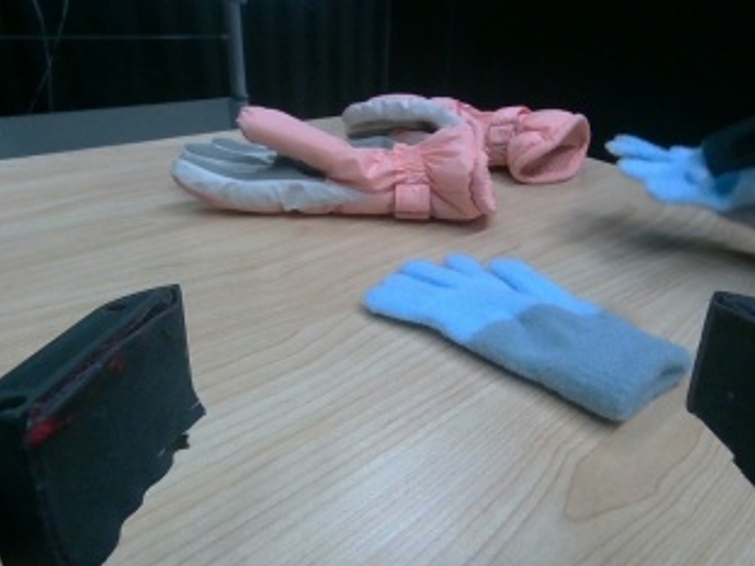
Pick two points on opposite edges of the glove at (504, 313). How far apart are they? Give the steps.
Real span ~ 13.0 cm
Endpoints: (403, 267), (668, 388)
Apparent span = sqrt((668 - 403)**2 + (388 - 267)**2) = 291 px
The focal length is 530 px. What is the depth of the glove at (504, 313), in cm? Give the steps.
Distance from the camera = focal length * real span / apparent span = 530 * 13.0 / 291 = 23.7 cm
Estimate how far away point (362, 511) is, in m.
0.154
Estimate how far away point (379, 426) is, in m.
0.184
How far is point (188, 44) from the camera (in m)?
1.237
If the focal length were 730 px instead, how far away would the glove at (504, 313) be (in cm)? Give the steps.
Distance from the camera = focal length * real span / apparent span = 730 * 13.0 / 291 = 32.6 cm
